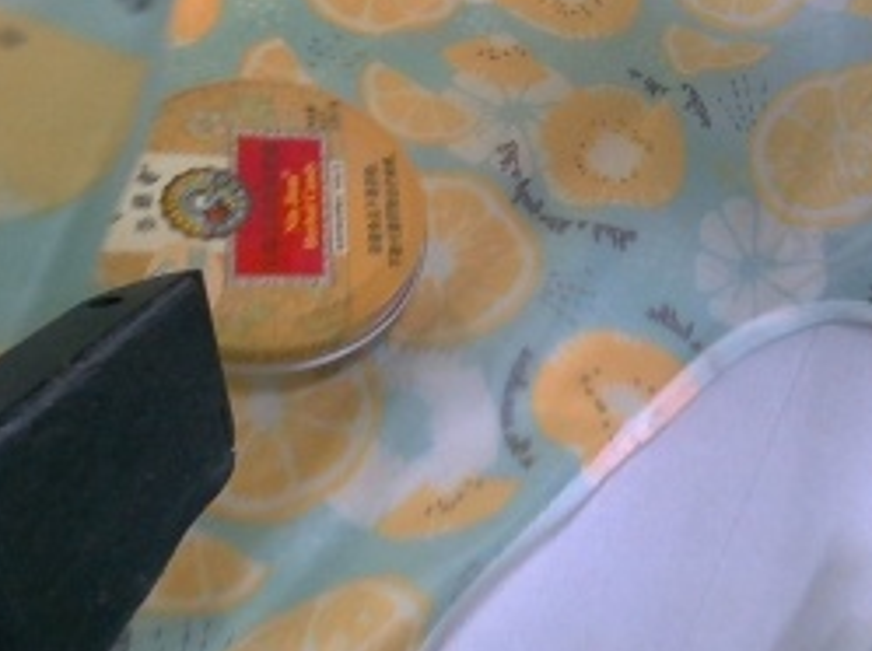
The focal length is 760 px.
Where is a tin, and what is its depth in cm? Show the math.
Position in the image: (267, 215)
Opposite edges: (141, 160), (408, 294)
Span in the image = √((408 - 141)² + (294 - 160)²) = 299 px
Physical span ≈ 6.4 cm
Depth = focal length · physical span / span in the image = 760 · 6.4 / 299 = 16.3 cm
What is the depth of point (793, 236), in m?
0.215
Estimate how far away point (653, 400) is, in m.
0.193
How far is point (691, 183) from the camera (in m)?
0.217
